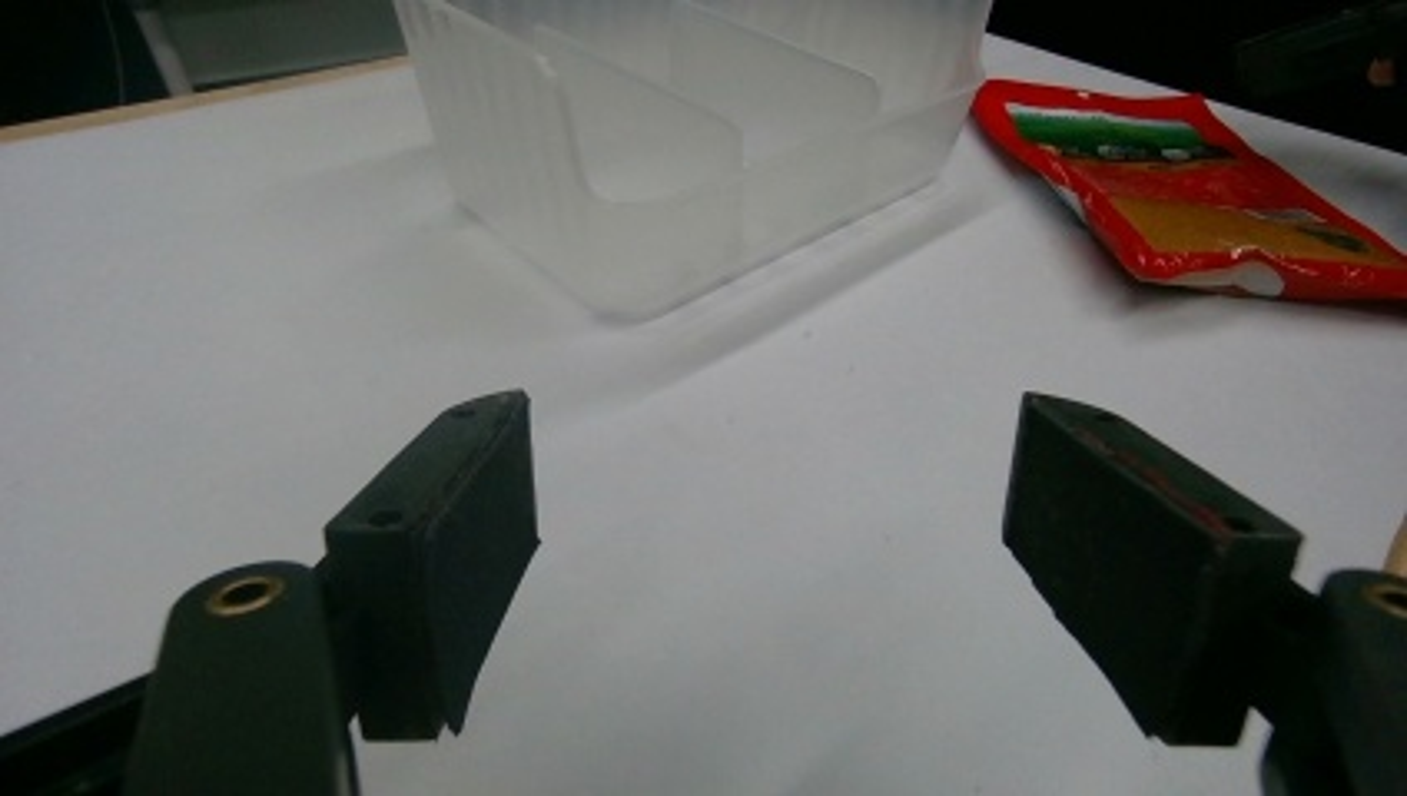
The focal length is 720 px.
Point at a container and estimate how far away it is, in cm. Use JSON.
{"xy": [695, 134], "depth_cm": 25.9}
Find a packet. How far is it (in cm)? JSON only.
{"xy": [1212, 200], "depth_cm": 34.7}
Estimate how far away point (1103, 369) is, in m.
0.264
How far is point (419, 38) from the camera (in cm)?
25.2
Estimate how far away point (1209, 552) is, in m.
0.065
